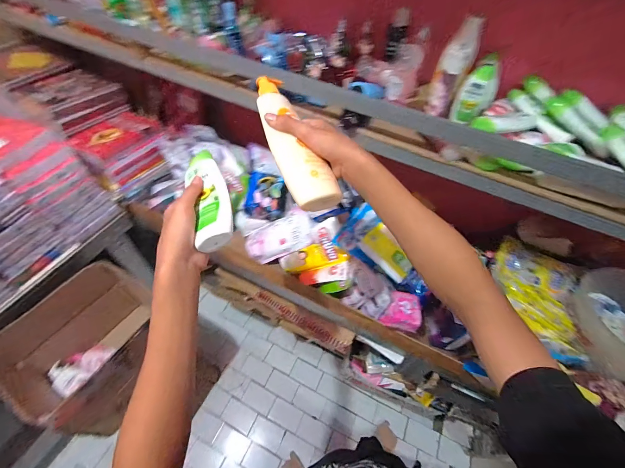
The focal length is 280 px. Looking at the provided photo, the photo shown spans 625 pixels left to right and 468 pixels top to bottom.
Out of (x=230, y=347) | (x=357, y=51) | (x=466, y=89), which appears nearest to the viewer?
(x=466, y=89)

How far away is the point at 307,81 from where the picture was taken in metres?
0.648

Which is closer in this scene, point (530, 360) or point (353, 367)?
point (530, 360)

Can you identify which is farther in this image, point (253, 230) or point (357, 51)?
point (253, 230)

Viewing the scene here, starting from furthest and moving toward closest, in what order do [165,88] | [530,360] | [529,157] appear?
[165,88] > [529,157] > [530,360]

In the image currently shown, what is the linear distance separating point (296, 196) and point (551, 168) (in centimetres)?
46.4

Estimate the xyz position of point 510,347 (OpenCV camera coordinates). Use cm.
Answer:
(21.1, 12.1, 30.2)

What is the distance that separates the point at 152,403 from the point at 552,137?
85.4cm

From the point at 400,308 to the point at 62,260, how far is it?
98.1cm

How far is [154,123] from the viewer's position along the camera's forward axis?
998 millimetres

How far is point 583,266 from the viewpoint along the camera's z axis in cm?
84.3

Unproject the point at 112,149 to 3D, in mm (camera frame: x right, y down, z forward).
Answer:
(-664, -281, 945)

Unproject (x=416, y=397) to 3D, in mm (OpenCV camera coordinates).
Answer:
(392, 619, 1072)

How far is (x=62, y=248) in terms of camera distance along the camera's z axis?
2.749ft

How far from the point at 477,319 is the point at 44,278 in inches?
42.74

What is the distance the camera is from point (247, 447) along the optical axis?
122.7 centimetres

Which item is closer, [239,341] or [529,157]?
[529,157]

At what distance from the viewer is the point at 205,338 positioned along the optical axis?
1424 millimetres

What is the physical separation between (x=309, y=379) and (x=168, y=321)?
4.085 ft

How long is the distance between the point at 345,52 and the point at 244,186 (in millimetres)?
459

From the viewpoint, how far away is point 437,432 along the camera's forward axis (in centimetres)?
128.7

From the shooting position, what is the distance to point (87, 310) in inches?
37.11

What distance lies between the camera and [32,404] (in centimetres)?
81.6
